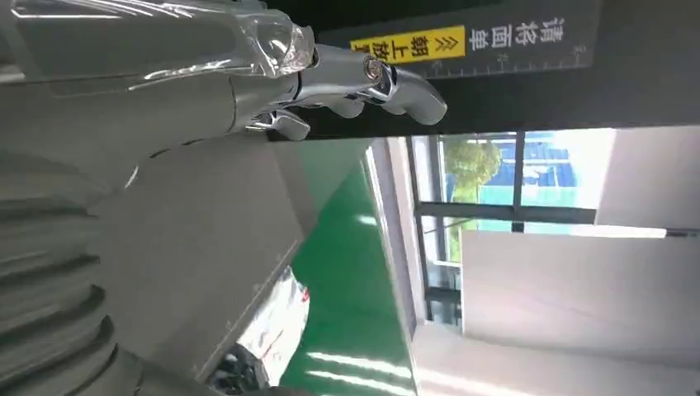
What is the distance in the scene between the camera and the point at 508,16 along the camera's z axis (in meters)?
0.227

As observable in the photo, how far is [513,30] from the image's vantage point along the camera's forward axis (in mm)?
230

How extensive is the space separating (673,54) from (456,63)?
0.408 feet

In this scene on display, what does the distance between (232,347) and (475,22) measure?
34.6cm

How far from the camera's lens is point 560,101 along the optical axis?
239 mm

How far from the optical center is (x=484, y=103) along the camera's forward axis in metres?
0.260

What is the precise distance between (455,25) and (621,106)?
4.74 inches

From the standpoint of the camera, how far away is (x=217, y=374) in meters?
0.324

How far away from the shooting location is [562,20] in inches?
8.53

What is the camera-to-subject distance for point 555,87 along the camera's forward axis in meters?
0.236

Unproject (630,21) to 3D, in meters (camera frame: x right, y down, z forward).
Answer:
(0.160, -0.104, 0.203)

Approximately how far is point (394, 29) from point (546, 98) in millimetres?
118

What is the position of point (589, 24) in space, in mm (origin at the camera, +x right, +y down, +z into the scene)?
(142, -107, 212)

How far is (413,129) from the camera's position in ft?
0.971

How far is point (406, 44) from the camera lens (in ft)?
0.859

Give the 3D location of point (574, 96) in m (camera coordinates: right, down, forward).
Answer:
(0.146, -0.069, 0.234)
